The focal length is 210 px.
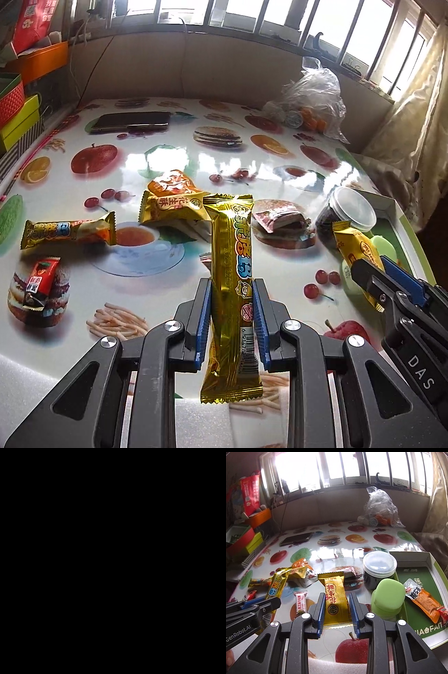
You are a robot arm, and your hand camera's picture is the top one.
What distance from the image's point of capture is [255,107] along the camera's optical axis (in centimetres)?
54.7

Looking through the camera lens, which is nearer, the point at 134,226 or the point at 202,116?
the point at 134,226

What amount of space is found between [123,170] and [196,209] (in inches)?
5.62

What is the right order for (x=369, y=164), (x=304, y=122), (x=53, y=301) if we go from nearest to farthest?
(x=53, y=301)
(x=304, y=122)
(x=369, y=164)

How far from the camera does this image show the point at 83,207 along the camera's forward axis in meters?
0.227

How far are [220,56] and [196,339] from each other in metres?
0.633

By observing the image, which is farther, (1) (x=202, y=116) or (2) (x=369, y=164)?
(2) (x=369, y=164)

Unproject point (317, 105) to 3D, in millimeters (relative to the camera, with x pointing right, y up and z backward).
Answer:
(230, 297, -435)

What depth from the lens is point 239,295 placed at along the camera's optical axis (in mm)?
107

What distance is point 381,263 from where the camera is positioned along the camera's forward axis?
132 mm

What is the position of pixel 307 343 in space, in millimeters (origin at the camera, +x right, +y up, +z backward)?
(30, -43, -64)

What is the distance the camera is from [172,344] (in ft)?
0.233

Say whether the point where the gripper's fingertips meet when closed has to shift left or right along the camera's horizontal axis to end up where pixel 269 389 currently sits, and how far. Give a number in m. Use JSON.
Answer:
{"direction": "right", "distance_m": 0.036}

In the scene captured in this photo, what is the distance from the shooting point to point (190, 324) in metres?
0.080

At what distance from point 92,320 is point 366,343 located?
0.673 ft

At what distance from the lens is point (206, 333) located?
0.274 feet

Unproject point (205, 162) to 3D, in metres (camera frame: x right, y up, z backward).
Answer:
(-0.029, 0.095, -0.321)

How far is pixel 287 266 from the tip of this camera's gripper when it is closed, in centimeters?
12.2

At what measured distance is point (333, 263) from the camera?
24.3 cm

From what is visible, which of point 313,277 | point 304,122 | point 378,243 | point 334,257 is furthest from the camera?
point 304,122

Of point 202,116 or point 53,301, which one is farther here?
point 202,116

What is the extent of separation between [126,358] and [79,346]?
0.133m

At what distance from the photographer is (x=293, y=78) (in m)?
0.504

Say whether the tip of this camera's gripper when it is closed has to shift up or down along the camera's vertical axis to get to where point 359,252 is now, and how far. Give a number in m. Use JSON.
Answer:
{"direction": "up", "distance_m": 0.019}

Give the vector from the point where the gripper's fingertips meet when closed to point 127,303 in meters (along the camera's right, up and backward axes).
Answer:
(-0.093, -0.033, -0.043)

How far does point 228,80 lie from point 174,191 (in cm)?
44.9

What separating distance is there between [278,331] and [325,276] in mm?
187
